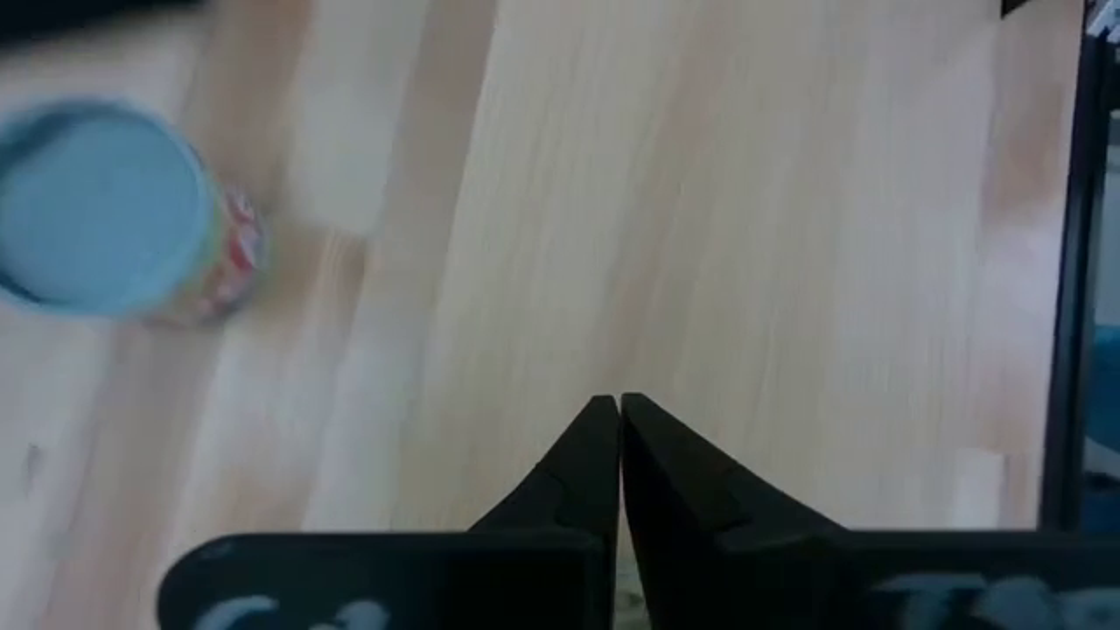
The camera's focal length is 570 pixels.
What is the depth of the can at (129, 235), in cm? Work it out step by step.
Real size ≈ 6.0 cm
Edge pixels: (123, 317), (140, 111)
Apparent size = √((140 - 123)² + (317 - 111)²) = 207 px
Distance = focal length · real size / apparent size = 570 · 6.0 / 207 = 16.5 cm
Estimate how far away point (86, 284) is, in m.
0.163
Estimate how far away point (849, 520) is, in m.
0.197
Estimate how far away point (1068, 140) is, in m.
0.285
